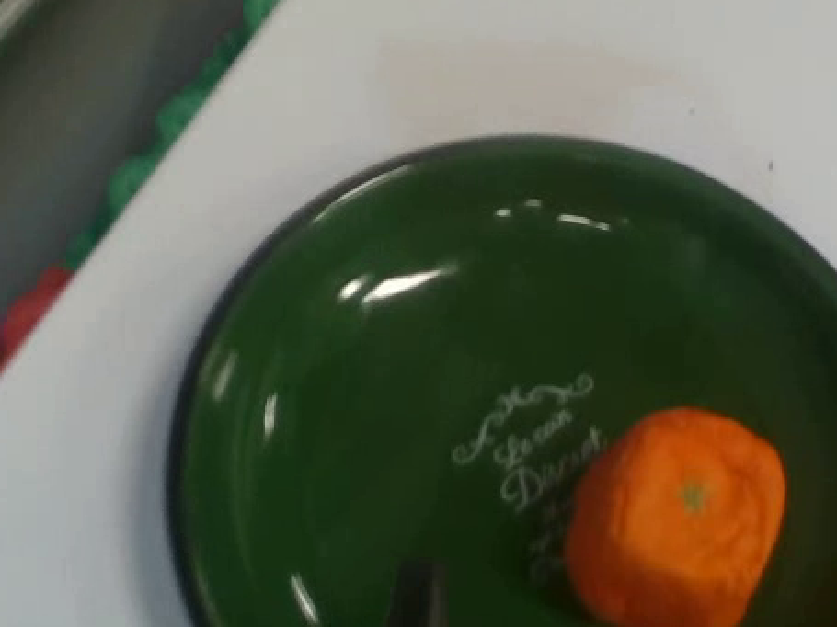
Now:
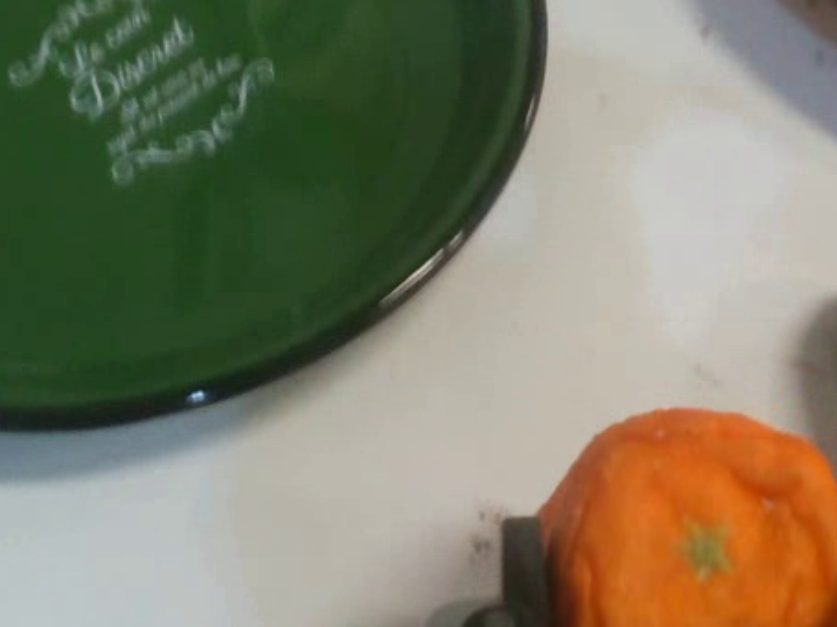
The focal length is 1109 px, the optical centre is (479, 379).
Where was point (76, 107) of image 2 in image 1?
[505, 500]
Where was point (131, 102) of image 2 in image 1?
[550, 504]
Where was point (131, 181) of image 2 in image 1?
[544, 584]
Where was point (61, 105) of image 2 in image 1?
[490, 493]
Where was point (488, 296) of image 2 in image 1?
out of view
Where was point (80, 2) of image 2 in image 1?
[515, 390]
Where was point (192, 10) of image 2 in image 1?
[606, 421]
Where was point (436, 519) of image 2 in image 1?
out of view
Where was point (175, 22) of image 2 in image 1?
[592, 431]
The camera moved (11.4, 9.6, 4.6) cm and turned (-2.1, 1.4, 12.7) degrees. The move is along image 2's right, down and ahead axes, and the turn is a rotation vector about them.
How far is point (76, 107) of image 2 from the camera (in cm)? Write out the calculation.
Match in image 1: (505, 500)
Lens distortion: small
Corrected for the turn = (505, 500) rotated by (2.1, -1.4, -12.7) degrees = (499, 454)
Shift in x = 499 − 76 = 423 px
Pixels from centre = 499 − 479 = 20 px
Depth = (focal length × move right − pixels from centre × move ahead) ÷ shift = (1109 × 11.4 − 20 × 4.6) ÷ 423 = (12642.6 − 92) ÷ 423 = 12550.6 ÷ 423 = 29.7 cm
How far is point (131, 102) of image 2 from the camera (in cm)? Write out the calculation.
Match in image 1: (550, 504)
Lens distortion: small
Corrected for the turn = (550, 504) rotated by (2.1, -1.4, -12.7) degrees = (544, 448)
Shift in x = 544 − 131 = 413 px
Pixels from centre = 544 − 479 = 65 px
Depth = (focal length × move right − pixels from centre × move ahead) ÷ shift = (1109 × 11.4 − 65 × 4.6) ÷ 413 = (12642.6 − 299) ÷ 413 = 12343.6 ÷ 413 = 29.9 cm
